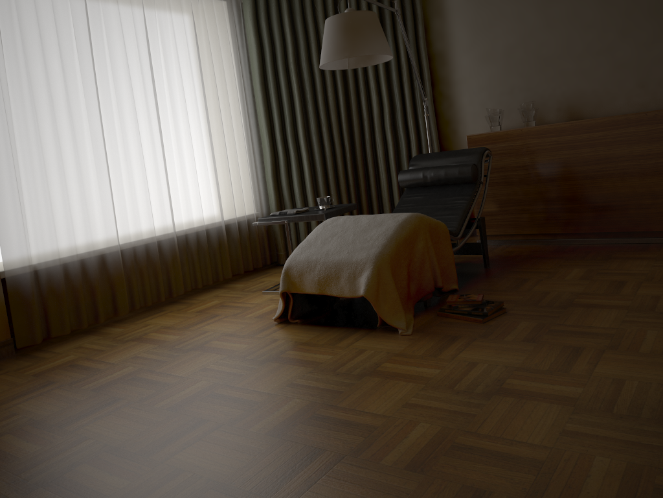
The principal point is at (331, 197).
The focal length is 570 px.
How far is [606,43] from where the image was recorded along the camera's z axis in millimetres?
4305

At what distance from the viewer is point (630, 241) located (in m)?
4.00

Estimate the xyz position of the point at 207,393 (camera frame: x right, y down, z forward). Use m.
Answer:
(-0.50, 0.79, 2.30)

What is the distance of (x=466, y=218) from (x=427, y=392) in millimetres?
1793

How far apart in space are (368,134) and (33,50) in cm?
262

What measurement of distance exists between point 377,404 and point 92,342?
1970 millimetres

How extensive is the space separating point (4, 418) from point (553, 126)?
3.76m

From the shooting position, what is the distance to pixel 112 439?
6.55 feet

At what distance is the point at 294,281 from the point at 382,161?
2.17 meters

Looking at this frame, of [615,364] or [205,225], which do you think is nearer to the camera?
[615,364]

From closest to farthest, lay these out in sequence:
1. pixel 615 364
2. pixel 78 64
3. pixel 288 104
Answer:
1. pixel 615 364
2. pixel 78 64
3. pixel 288 104

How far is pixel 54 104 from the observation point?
3.40 m

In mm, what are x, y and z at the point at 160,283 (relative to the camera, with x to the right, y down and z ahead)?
(-1161, 586, 3891)

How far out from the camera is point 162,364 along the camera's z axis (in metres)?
2.73

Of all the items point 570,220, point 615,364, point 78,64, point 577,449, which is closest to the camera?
point 577,449

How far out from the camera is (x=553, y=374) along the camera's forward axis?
2.06m

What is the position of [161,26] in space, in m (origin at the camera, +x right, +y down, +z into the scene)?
(-1.20, -1.21, 4.05)

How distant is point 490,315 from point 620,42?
2.67 m

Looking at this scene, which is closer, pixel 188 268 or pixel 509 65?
pixel 188 268

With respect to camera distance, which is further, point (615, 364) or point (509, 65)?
point (509, 65)

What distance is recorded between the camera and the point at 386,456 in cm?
165

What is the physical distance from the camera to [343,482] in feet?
5.09

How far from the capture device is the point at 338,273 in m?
2.86
